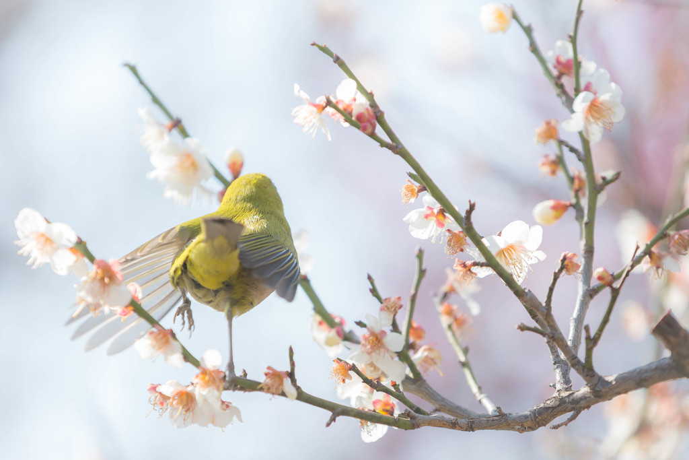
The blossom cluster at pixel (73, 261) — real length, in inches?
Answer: About 2 in.
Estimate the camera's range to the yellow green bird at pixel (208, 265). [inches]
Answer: About 15 in.
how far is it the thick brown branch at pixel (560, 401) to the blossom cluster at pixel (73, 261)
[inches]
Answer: About 7 in.
